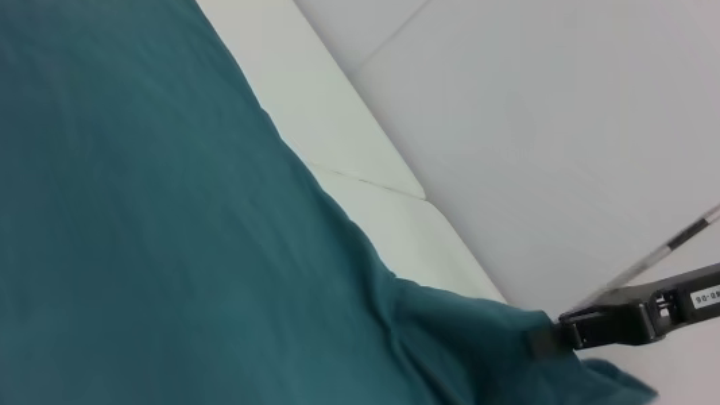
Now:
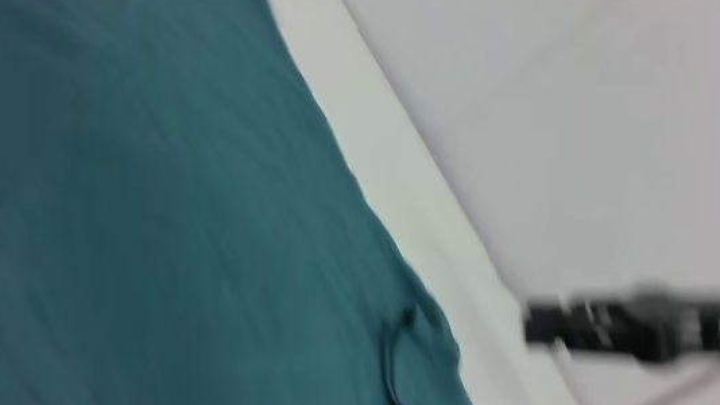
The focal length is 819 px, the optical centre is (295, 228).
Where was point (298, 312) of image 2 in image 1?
[210, 260]
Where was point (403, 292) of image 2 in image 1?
[326, 227]
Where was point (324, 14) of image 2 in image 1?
out of view
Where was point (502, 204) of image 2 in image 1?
[426, 128]
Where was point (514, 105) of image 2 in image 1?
[429, 26]
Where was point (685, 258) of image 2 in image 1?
[606, 163]
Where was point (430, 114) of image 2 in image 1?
[347, 42]
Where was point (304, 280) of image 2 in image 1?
[215, 226]
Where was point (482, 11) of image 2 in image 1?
out of view
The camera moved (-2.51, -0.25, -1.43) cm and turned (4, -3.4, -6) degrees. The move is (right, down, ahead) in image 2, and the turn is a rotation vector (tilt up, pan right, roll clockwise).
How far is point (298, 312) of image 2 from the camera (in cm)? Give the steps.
Match in image 1: (210, 260)
Lens distortion: small
With the camera's turn undone = (210, 260) rotated by (-4, 3.4, 6) degrees = (253, 311)
Disparity in x = 253 - 298 = -45 px
Pixels from centre = 253 - 295 = -42 px
Depth = (focal length · move right - pixels from centre · move ahead) / disparity = (819 · (-2.51) - (-42) · (-1.43)) / (-45) = (-2055.69 - 60.06) / (-45) = -2115.75 / (-45) = 47.0 cm
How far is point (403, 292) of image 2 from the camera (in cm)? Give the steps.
Match in image 1: (326, 227)
Lens distortion: small
With the camera's turn undone = (326, 227) rotated by (-4, 3.4, 6) degrees = (372, 290)
Disparity in x = 372 - 403 = -31 px
Pixels from centre = 372 - 295 = 77 px
Depth = (focal length · move right - pixels from centre · move ahead) / disparity = (819 · (-2.51) - 77 · (-1.43)) / (-31) = (-2055.69 - (-110.11)) / (-31) = -1945.58 / (-31) = 62.8 cm
